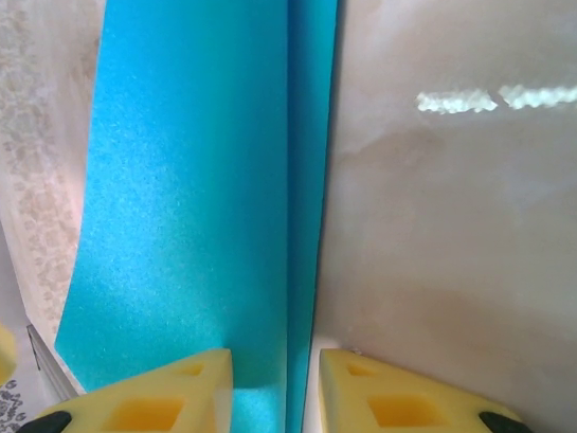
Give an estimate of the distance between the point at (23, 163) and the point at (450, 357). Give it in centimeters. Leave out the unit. 34.7
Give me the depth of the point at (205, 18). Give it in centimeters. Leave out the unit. 8.4
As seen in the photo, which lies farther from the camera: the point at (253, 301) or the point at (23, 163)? point at (23, 163)
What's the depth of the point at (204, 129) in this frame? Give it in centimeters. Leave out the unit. 9.1
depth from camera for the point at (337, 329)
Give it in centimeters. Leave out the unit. 9.3
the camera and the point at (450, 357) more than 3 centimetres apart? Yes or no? yes
